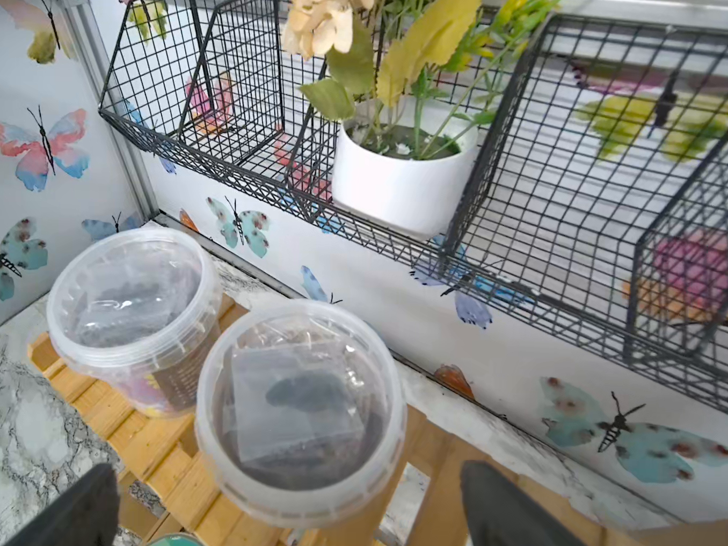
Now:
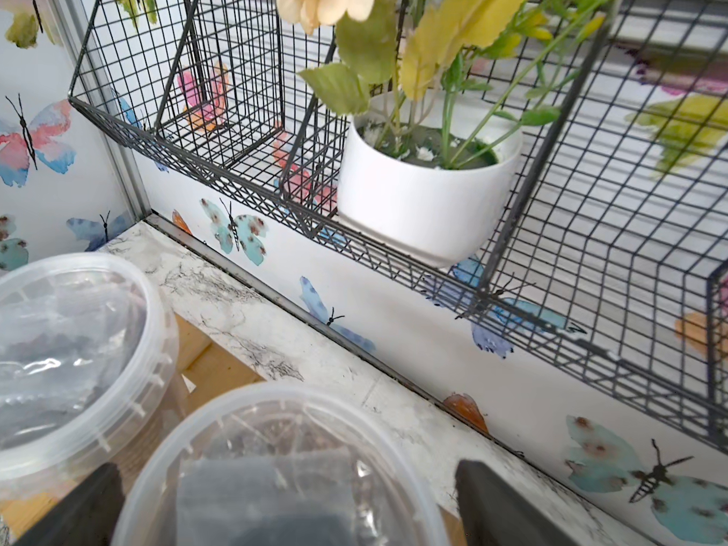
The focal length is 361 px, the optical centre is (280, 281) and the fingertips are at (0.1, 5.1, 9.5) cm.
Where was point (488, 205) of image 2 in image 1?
[453, 187]
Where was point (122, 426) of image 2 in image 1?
[192, 336]
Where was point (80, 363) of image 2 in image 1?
[158, 300]
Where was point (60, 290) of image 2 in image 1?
[132, 255]
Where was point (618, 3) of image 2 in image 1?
[543, 28]
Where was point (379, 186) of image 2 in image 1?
[366, 174]
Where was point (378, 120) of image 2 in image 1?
[364, 122]
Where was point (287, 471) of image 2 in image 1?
[300, 352]
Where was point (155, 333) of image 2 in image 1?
[208, 280]
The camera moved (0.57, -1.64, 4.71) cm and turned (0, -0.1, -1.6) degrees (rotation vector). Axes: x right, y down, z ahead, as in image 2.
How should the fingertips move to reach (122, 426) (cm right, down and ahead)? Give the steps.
Match in image 1: (192, 336)
Lens distortion: small
Corrected for the turn = (192, 336) rotated by (0, 0.1, 1.6) degrees = (191, 334)
Parallax in y = 334 − 426 = -92 px
Pixels from centre = 334 − 281 = 53 px
Depth = (focal length × move down − pixels from centre × move ahead) / parallax = (361 × (-1.64) − 53 × 4.71) / (-92) = (-592.04 − 249.63) / (-92) = -841.67 / (-92) = 9.1 cm
Right of the camera ≈ -4.0 cm
Down from the camera ≈ 3.4 cm
Offset = (right, down, depth) − fingertips = (-4.0, 3.4, 9.1) − (0.1, 5.1, 9.5) = (-4.1, -1.7, -0.4) cm
Would the fingertips close on that exact spot? maybe
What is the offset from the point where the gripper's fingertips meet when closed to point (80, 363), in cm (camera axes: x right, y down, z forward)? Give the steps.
Match in image 1: (158, 300)
Lens distortion: small
Corrected for the turn = (158, 300) rotated by (0, 0.1, 1.6) degrees = (158, 297)
Parallax in x = 158 − 80 = 78 px
Pixels from centre = 158 − 280 = -122 px
Depth = (focal length × move right − pixels from centre × move ahead) / parallax = (361 × 0.57 − (-122) × 4.71) / 78 = (205.77 − (-574.62)) / 78 = 780.39 / 78 = 10.0 cm
Right of the camera ≈ -5.6 cm
Down from the camera ≈ 2.1 cm
Offset = (right, down, depth) − fingertips = (-5.6, 2.1, 10.0) − (0.1, 5.1, 9.5) = (-5.7, -3.0, 0.5) cm
Would the fingertips close on that exact spot? no
